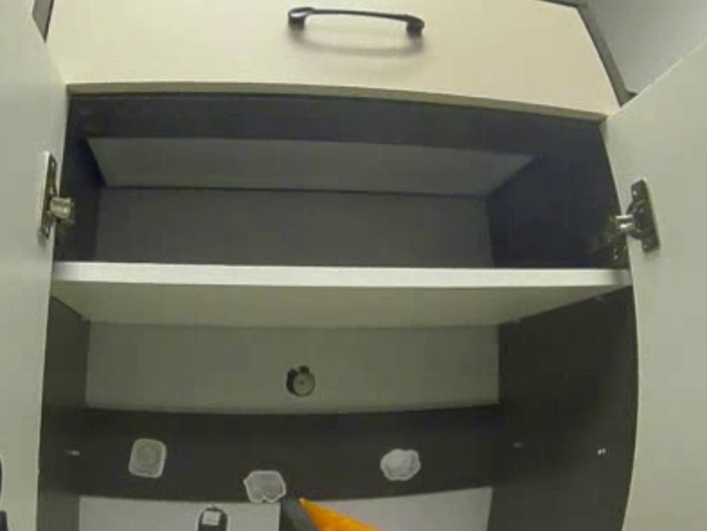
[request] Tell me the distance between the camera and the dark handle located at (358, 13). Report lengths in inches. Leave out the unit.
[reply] 19
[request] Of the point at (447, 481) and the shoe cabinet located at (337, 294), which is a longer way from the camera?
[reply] point at (447, 481)
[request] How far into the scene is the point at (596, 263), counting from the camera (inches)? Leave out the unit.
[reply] 22
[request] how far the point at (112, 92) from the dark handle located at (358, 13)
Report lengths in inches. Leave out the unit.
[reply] 9
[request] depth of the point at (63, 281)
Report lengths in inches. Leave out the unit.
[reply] 15
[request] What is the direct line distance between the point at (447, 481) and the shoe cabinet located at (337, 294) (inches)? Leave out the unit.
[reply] 17
